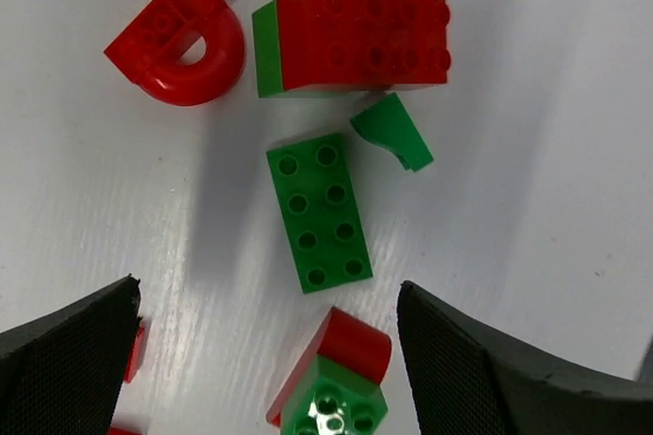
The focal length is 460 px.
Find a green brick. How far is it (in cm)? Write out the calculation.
Location: (311, 174)
Endpoints: (303, 142), (339, 284)
Size in pixels = √((339 - 303)² + (284 - 142)²) = 146 px
Physical size ≈ 6.2 cm
Depth = focal length · physical size / size in pixels = 460 · 6.2 / 146 = 19.5 cm
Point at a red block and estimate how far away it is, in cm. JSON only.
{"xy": [350, 38], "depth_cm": 15.2}
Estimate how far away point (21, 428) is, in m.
0.085
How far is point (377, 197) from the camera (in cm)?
20.1
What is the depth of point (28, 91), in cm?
19.5
